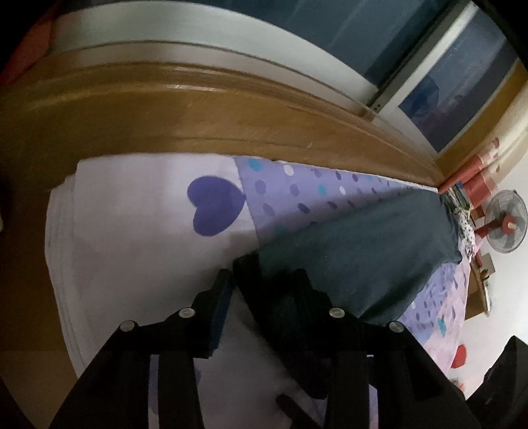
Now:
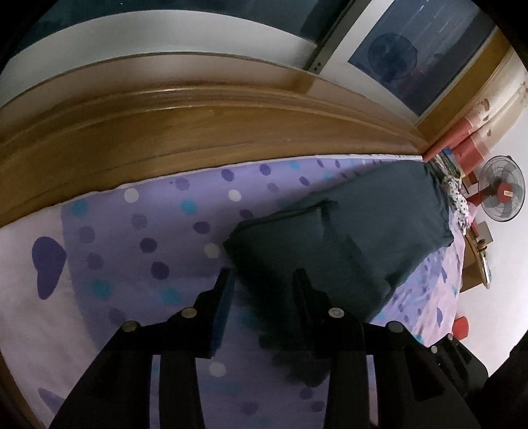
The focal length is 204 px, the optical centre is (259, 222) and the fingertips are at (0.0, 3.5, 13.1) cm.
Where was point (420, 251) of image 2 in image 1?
[430, 270]
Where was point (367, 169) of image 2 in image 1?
[403, 191]
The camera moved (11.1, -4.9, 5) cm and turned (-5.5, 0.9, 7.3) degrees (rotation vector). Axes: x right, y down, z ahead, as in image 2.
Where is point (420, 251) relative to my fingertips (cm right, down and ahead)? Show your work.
In image 1: (430, 270)
Lens distortion: too large to triangulate
Estimated depth ≈ 23.9 cm
Right of the camera ≈ 24.7 cm
Down from the camera ≈ 4.5 cm
Offset = (right, down, depth) - fingertips = (24.7, 4.5, 23.9) - (0.0, 3.5, 13.1) = (24.7, 1.0, 10.8) cm
If I closed now, would that point be between the fingertips? no
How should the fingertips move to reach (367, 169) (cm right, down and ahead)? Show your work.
In image 1: (403, 191)
Lens distortion: too large to triangulate
Estimated depth ≈ 28.8 cm
Right of the camera ≈ 17.4 cm
Down from the camera ≈ -8.6 cm
Offset = (right, down, depth) - fingertips = (17.4, -8.6, 28.8) - (0.0, 3.5, 13.1) = (17.4, -12.1, 15.7) cm
If I closed now, would that point be between the fingertips? no
